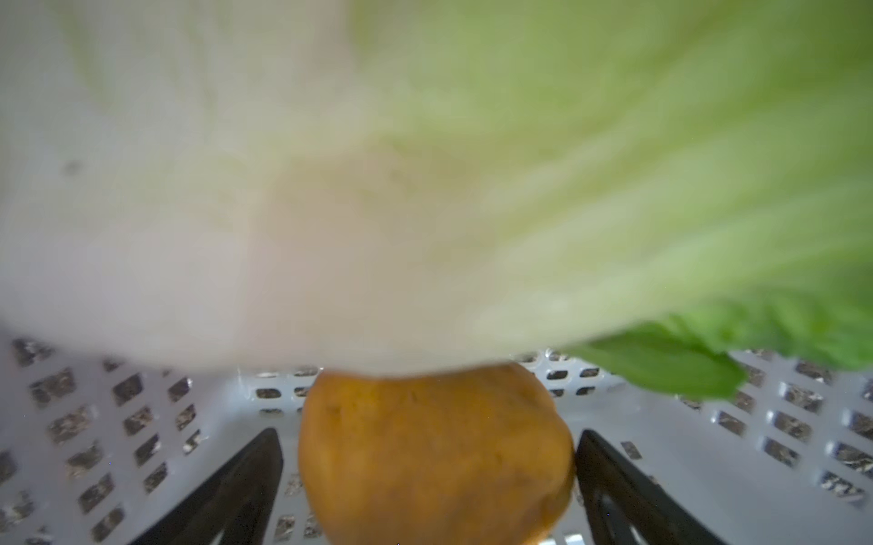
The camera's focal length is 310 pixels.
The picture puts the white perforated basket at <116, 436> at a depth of 8.7 centimetres.
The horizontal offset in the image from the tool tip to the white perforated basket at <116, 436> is 8.7 centimetres to the left.
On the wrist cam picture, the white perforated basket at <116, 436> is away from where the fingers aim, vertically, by 0.9 centimetres up.
